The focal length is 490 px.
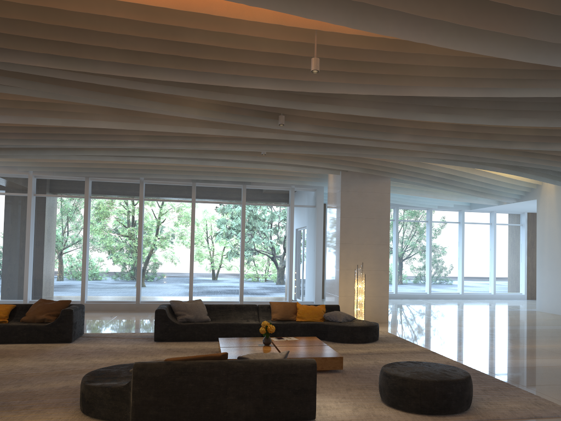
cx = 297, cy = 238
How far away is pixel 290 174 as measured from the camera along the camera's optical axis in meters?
12.8

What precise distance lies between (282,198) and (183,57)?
8.75 meters

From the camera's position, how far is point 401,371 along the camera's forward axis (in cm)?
517

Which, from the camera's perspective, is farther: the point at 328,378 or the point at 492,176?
the point at 492,176

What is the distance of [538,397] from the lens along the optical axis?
5557 mm

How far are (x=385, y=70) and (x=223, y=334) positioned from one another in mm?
5291

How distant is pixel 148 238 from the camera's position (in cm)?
1325

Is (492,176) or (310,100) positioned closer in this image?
(310,100)

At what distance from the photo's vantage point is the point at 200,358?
4.50 meters

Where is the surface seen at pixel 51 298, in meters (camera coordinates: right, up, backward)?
(-6.44, -1.57, -12.74)

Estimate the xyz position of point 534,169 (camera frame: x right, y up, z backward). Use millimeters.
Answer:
(5519, 1616, -11310)

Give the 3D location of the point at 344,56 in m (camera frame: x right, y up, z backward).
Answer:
(0.53, 2.01, -5.38)

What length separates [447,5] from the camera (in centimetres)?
412

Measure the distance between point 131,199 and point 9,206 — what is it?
303 cm

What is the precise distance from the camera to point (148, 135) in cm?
880

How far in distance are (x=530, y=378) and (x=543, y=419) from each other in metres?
1.78

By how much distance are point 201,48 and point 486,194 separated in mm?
12042

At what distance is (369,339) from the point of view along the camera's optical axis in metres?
8.77

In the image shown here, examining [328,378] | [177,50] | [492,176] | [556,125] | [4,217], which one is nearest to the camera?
[177,50]

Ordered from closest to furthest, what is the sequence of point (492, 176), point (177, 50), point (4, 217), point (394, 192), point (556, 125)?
point (177, 50) → point (556, 125) → point (4, 217) → point (492, 176) → point (394, 192)

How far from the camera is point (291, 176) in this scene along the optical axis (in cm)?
1301

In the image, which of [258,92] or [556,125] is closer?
[258,92]

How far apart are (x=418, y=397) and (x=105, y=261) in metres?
10.4
